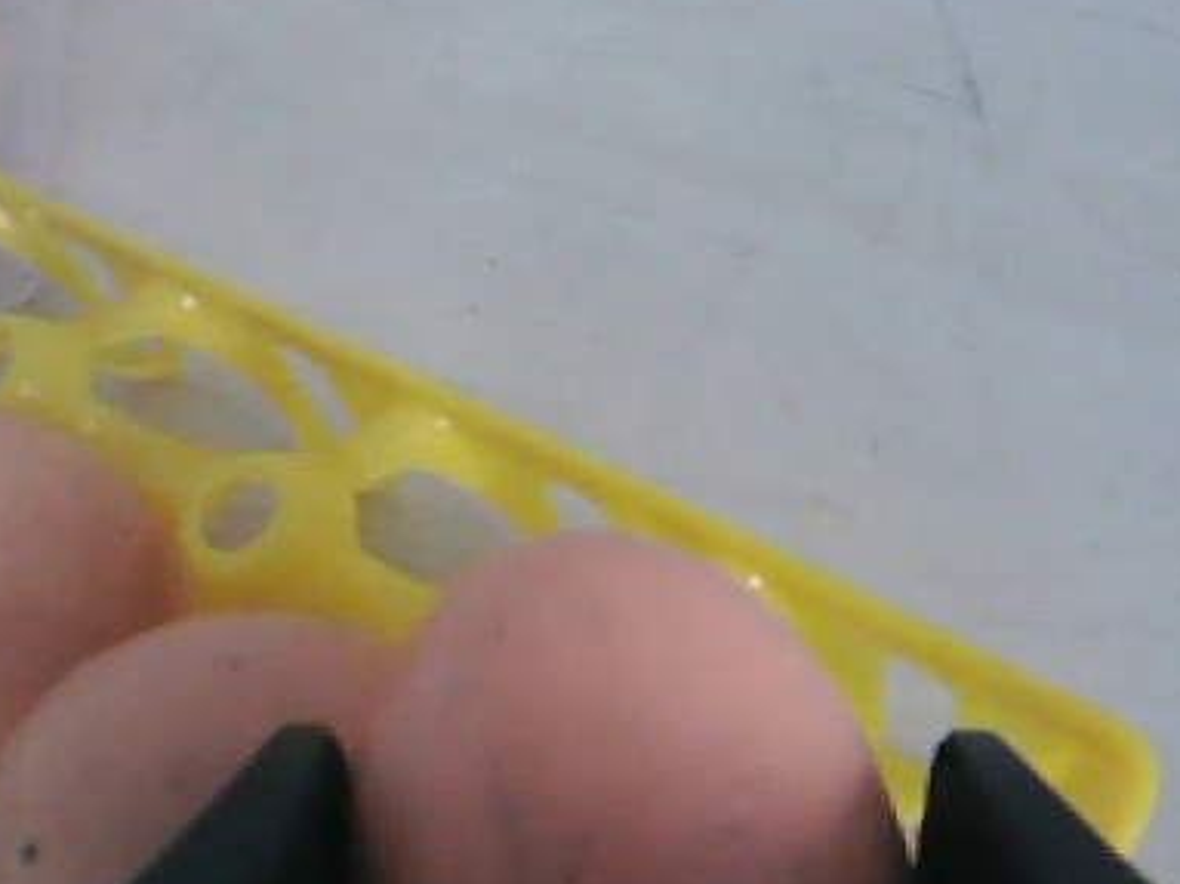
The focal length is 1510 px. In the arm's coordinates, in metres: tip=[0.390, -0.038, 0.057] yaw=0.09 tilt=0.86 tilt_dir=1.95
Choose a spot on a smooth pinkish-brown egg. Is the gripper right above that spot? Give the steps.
Smooth pinkish-brown egg: pixel (623, 654)
Spot straight below the gripper: (643, 840)
Offset right in the image: about 0.003 m
Offset up in the image: about 0.010 m
Image right, in the arm's axes = (cos(yaw), sin(yaw)) = (cos(0.09), sin(0.09)) = (0.996, 0.090)
Image up, in the arm's axes = (-sin(yaw), cos(yaw)) = (-0.090, 0.996)
Move = offset right * image right + offset up * image up = 0.003 * (0.996, 0.090) + 0.010 * (-0.090, 0.996) = (0.002, 0.010) m
New position = tip + move = (0.390, -0.038) + (0.002, 0.010) = (0.392, -0.028) m
Distance to move = sqrt(0.002^2 + 0.010^2) = 0.010 m
Lined up (within 0.02 m)? 0.010 < 0.02, so yes
